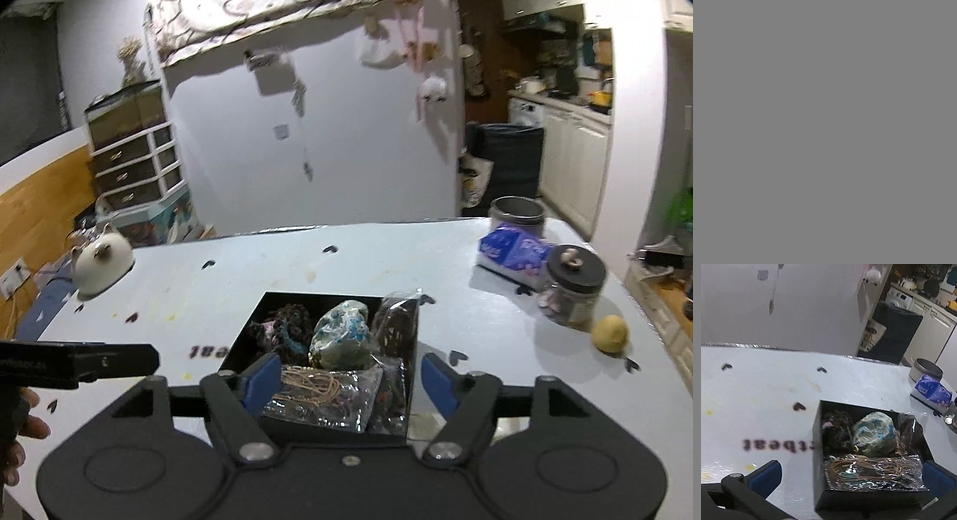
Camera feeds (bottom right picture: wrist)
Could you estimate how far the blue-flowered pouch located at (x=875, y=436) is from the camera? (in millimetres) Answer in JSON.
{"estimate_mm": 364}
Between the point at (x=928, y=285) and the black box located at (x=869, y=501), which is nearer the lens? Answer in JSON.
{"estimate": "black box located at (x=869, y=501)"}
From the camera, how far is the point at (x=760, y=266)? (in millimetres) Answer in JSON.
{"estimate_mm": 936}
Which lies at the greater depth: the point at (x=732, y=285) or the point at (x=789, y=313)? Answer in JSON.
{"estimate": "point at (x=789, y=313)"}
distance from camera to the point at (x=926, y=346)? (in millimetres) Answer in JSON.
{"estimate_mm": 2206}
